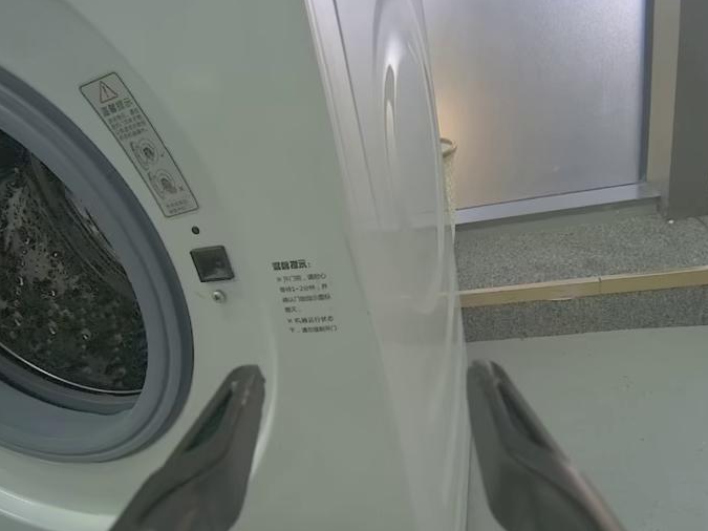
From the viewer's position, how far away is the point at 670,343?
2.989 ft

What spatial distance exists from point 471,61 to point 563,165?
324 mm

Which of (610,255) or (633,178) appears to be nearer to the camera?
(610,255)

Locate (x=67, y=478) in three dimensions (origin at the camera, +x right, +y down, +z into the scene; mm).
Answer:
(-266, 196, 462)

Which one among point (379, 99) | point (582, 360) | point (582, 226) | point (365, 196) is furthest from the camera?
point (582, 226)

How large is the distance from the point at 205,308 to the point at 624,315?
877 millimetres

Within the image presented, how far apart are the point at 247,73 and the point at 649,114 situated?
116.0 cm

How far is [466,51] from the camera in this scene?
1.158 meters

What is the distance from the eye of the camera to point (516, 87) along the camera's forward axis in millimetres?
1172

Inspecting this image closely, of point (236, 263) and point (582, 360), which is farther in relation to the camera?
point (582, 360)

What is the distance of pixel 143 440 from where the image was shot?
1.346 feet

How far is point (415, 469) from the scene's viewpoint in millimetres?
361

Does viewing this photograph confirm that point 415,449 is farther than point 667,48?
No

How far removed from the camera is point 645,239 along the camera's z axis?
1.046 meters

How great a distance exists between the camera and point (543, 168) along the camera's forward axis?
123.6cm

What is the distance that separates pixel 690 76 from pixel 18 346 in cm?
117.6

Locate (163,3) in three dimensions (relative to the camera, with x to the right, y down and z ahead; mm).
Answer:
(-88, -119, 244)

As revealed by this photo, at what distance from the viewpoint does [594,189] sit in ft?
4.044

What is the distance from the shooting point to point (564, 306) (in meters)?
0.980

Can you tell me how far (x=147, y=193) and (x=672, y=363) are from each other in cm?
88.9

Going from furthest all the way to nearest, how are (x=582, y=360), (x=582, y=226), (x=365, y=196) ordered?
(x=582, y=226)
(x=582, y=360)
(x=365, y=196)

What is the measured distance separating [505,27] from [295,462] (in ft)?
3.501

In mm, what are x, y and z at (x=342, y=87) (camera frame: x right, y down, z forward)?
(-7, -91, 272)
